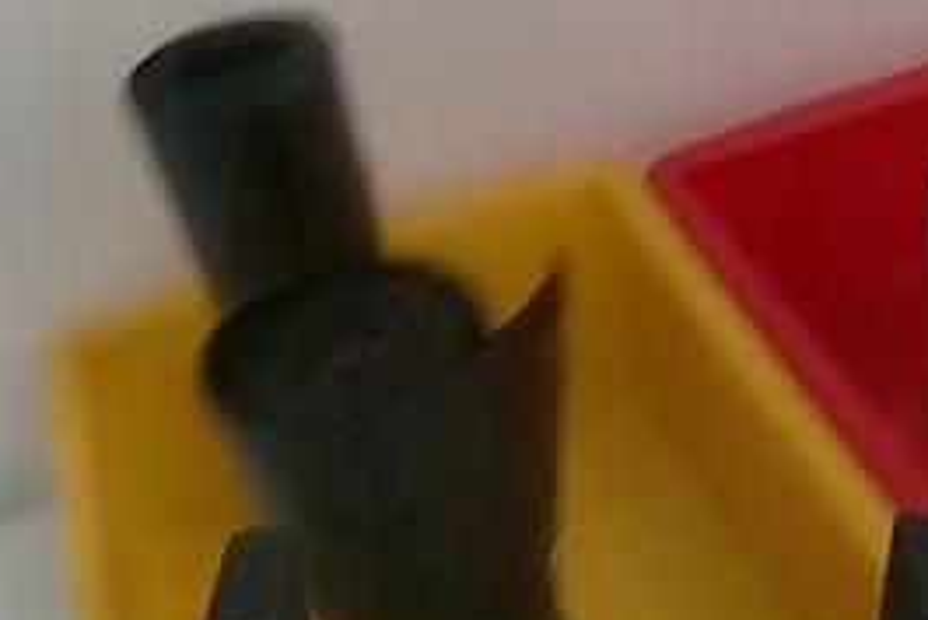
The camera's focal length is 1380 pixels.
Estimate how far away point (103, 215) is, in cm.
39.1
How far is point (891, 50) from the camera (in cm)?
46.5
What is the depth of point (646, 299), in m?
0.404
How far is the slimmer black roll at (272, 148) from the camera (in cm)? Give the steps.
Real size ≈ 4.3 cm
Endpoints: (165, 185), (348, 123)
Size in pixels = sqrt((348 - 165)^2 + (185 - 123)^2) = 193 px
Depth = focal length * real size / size in pixels = 1380 * 4.3 / 193 = 30.7 cm
